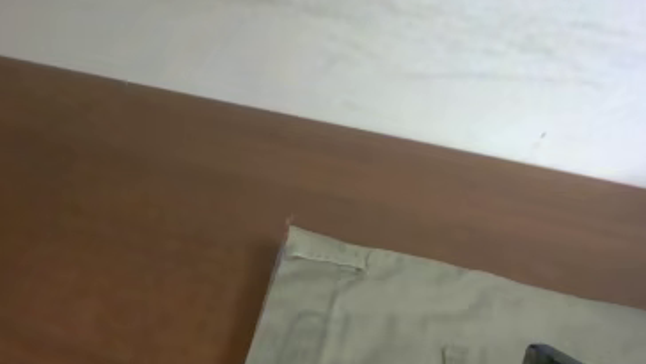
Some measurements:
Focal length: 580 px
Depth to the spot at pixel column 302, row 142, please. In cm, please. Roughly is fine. About 58 cm from the camera.
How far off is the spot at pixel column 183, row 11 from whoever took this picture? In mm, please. Its depth is about 604 mm.
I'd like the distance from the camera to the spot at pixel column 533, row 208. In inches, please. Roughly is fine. Roughly 22 in from the viewpoint.
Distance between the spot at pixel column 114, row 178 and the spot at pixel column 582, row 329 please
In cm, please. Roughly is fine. About 36 cm apart.
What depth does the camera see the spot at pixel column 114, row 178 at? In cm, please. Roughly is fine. The camera is 46 cm from the spot at pixel column 114, row 178.
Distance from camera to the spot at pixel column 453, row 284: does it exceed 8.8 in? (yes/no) Yes.
